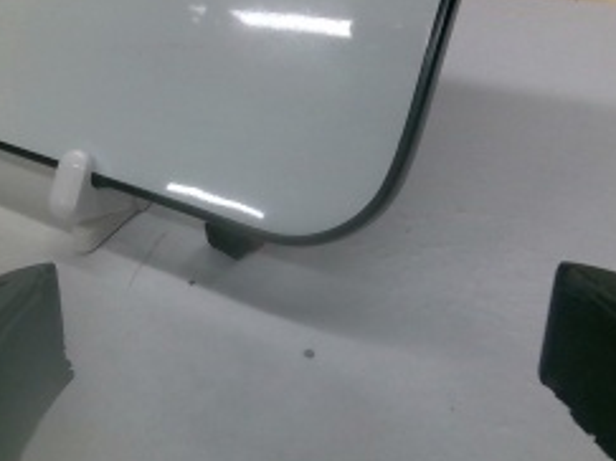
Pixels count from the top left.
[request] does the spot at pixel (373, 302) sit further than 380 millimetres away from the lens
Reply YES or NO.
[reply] NO
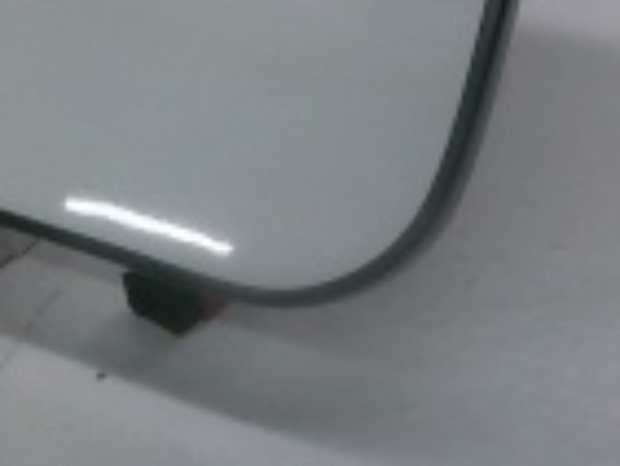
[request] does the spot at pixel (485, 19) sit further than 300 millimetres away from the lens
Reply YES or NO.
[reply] NO
